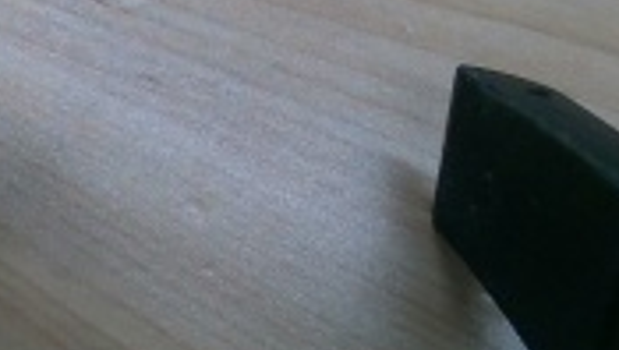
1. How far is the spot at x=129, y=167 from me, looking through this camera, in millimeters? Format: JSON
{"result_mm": 109}
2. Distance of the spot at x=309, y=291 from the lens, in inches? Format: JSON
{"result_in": 4.2}
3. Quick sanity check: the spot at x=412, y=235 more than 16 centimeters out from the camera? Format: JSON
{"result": false}
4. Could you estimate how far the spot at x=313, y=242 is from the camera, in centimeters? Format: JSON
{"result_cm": 10.9}
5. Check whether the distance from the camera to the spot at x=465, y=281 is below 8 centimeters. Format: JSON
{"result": false}
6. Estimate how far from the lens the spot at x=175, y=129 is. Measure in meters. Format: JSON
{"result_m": 0.112}
